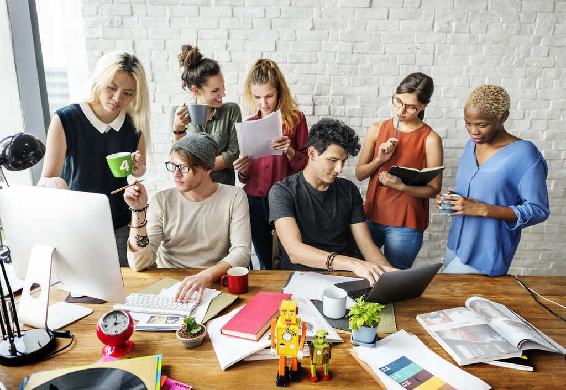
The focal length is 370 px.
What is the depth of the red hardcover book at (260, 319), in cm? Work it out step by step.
Endpoints: (221, 333), (290, 294)
Real span ~ 27.7 cm
Apparent span = sqrt((290 - 221)**2 + (333 - 294)**2) = 79 px
Distance from the camera = focal length * real span / apparent span = 370 * 27.7 / 79 = 129.7 cm
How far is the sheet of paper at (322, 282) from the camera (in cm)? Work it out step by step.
Endpoints: (283, 287), (353, 303)
Real span ~ 30.2 cm
Apparent span = sqrt((353 - 283)**2 + (303 - 287)**2) = 72 px
Distance from the camera = focal length * real span / apparent span = 370 * 30.2 / 72 = 155.2 cm
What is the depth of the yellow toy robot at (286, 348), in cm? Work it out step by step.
Endpoints: (286, 299), (286, 386)
Real span ~ 24.2 cm
Apparent span = 386 - 299 = 87 px
Distance from the camera = focal length * real span / apparent span = 370 * 24.2 / 87 = 102.9 cm
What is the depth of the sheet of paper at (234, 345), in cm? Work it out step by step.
Endpoints: (217, 360), (269, 332)
Real span ~ 18.5 cm
Apparent span = sqrt((269 - 217)**2 + (360 - 332)**2) = 59 px
Distance from the camera = focal length * real span / apparent span = 370 * 18.5 / 59 = 116.0 cm
